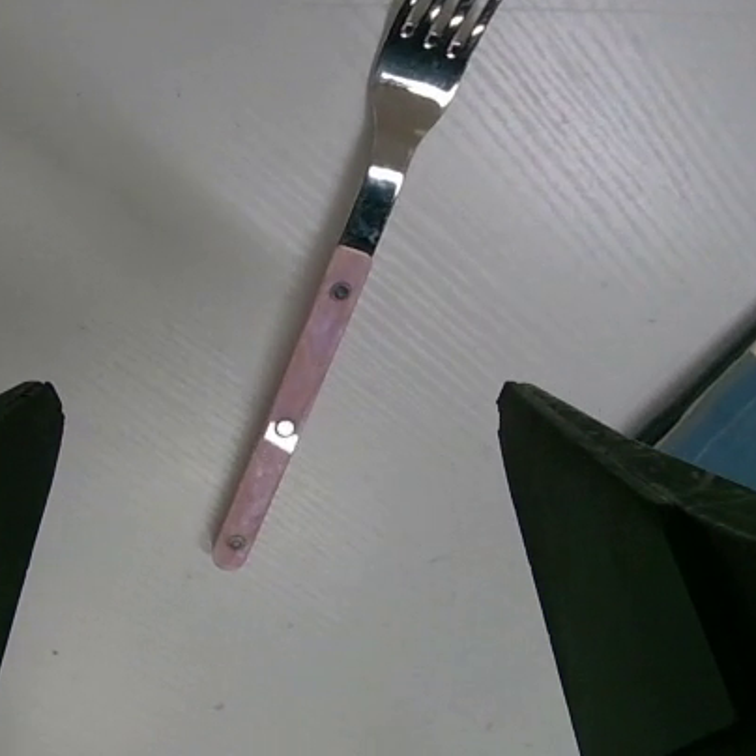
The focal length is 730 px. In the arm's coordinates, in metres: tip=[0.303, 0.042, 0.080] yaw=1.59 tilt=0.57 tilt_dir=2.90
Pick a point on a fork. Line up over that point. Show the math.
Fork: at (362, 223)
Spot straight below the gripper: (249, 294)
Error right in the picture: about 0.031 m
Error up in the picture: about 0.021 m
Picture right, in the arm's axes = (cos(yaw), sin(yaw)) = (cos(1.59), sin(1.59)) = (-0.019, 1.000)
Picture up, in the arm's axes = (-sin(yaw), cos(yaw)) = (-1.000, -0.019)
Move = error right * picture right + error up * picture up = 0.031 * (-0.019, 1.000) + 0.021 * (-1.000, -0.019) = (-0.022, 0.031) m
Goal = tip + move = (0.303, 0.042) + (-0.022, 0.031) = (0.281, 0.073) m
Distance to move = sqrt((-0.022)^2 + 0.031^2) = 0.038 m
Lined up already (within 0.02 m)? 0.038 >= 0.02, so no
